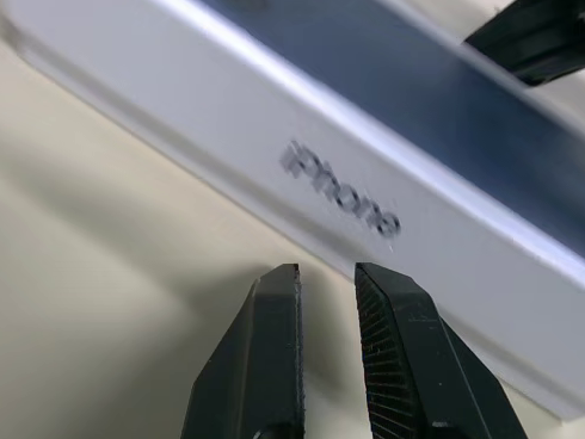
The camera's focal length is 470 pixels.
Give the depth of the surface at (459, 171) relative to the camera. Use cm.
Approx. 9.9 centimeters.
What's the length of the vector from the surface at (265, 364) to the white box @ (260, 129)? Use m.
Approx. 0.051 meters.
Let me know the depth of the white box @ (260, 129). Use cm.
Approx. 9.7 centimeters.
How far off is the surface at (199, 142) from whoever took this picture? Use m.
Approx. 0.106 meters.
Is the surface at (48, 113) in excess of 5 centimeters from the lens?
Yes.
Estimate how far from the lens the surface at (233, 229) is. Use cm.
Approx. 11.3 centimeters.
